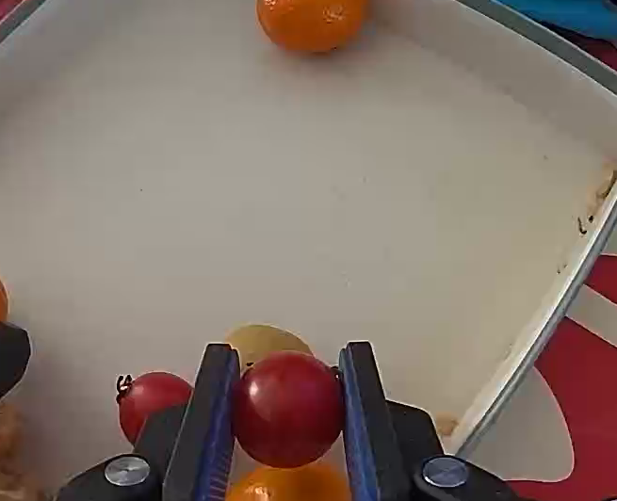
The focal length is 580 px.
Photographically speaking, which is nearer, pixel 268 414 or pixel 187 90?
pixel 268 414

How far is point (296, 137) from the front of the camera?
0.620ft

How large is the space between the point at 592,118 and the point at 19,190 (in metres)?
0.200

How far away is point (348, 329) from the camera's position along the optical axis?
0.165m

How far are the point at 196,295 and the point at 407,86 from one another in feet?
0.323

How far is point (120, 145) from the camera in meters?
0.196

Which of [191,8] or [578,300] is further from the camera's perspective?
[191,8]

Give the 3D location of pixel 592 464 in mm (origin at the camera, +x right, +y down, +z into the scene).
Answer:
(80, 61, 143)

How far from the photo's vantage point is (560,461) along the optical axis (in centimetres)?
14.5

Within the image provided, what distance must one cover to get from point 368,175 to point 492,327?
0.198 ft

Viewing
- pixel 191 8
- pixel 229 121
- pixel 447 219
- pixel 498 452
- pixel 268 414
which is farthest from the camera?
pixel 191 8

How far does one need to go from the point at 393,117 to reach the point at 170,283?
0.294 ft

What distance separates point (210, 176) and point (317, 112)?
42 millimetres

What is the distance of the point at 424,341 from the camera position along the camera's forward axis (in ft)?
0.527

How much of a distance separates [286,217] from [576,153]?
0.097m

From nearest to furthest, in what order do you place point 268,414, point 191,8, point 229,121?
point 268,414
point 229,121
point 191,8

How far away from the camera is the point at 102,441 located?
0.160 metres

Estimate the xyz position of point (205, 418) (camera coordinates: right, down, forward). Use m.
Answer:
(-0.017, 0.028, 0.092)

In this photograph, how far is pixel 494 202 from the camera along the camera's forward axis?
173 millimetres

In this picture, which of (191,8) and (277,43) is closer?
(277,43)

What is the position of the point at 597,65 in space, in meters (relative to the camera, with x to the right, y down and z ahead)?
(0.085, -0.053, 0.149)

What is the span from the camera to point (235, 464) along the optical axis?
0.152 meters

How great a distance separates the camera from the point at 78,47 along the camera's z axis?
21.7cm
